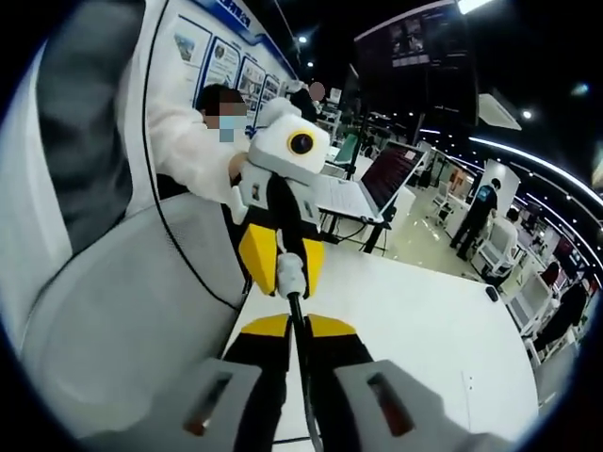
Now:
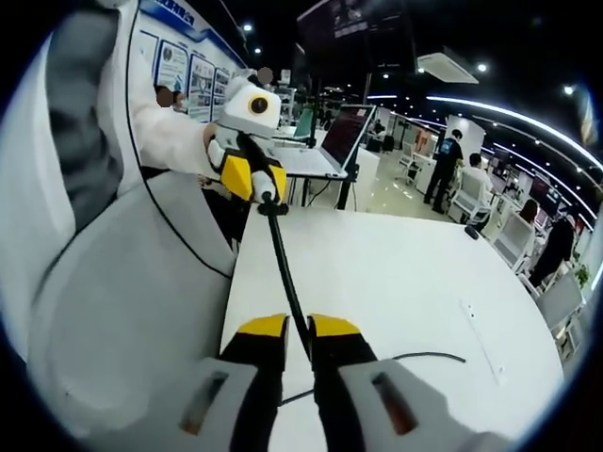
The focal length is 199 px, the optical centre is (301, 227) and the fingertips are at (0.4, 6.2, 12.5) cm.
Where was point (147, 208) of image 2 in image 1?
[157, 234]
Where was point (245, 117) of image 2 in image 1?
[282, 156]
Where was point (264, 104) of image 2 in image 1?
[308, 142]
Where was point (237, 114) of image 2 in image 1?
[273, 151]
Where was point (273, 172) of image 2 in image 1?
[307, 251]
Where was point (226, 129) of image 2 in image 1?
[256, 168]
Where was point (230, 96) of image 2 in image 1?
[266, 124]
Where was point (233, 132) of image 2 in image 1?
[264, 173]
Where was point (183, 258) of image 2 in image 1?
[189, 288]
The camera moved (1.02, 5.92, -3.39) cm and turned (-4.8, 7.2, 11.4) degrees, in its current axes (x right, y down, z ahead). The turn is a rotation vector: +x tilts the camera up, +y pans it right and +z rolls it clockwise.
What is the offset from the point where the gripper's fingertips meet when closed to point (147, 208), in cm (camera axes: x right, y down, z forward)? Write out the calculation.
Same point in image 1: (157, 234)
Lens distortion: too large to triangulate
Estimated depth ~ 22.9 cm
Right of the camera ~ -22.7 cm
Down from the camera ~ -2.8 cm
Offset = (right, down, depth) - fingertips = (-22.7, -2.8, 22.9) - (0.4, 6.2, 12.5) = (-23.1, -9.0, 10.4) cm
Would the fingertips close on that exact spot? no
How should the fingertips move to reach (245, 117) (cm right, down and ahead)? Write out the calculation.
Same point in image 1: (282, 156)
Lens distortion: too large to triangulate
Estimated depth ~ 20.5 cm
Right of the camera ~ -6.6 cm
Down from the camera ~ -13.2 cm
Offset = (right, down, depth) - fingertips = (-6.6, -13.2, 20.5) - (0.4, 6.2, 12.5) = (-7.0, -19.4, 8.0) cm
Would the fingertips close on that exact spot? no
